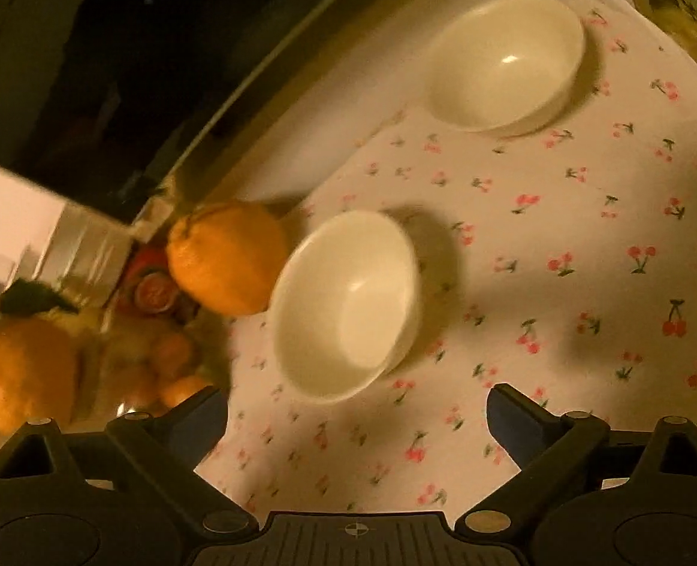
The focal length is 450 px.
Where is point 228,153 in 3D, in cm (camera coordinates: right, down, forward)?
(-10.0, -10.7, 35.0)

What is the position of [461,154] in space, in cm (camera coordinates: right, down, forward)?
(7.3, -8.4, 27.8)

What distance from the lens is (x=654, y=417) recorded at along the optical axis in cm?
15.3

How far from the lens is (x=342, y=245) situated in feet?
0.919

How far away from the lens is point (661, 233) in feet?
0.571

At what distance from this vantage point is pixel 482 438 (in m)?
0.208

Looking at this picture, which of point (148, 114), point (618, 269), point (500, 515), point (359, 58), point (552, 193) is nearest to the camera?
point (500, 515)

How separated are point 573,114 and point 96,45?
0.930 ft

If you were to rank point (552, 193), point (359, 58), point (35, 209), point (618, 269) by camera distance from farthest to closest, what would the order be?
point (35, 209) → point (359, 58) → point (552, 193) → point (618, 269)

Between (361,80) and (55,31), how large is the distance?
221mm

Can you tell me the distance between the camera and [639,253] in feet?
0.591

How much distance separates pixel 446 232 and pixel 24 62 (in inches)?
11.35

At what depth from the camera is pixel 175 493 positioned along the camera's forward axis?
62mm

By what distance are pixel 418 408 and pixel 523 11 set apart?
0.250 m

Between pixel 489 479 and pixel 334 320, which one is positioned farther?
pixel 334 320

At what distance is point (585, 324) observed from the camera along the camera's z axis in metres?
0.190

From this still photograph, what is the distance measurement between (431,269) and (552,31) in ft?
0.548

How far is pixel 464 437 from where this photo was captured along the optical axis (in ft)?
0.703

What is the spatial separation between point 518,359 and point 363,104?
0.228m

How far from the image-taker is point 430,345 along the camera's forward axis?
248 millimetres

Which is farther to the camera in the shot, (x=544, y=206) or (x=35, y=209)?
(x=35, y=209)

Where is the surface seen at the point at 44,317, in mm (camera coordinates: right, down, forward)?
(-244, 27, 299)
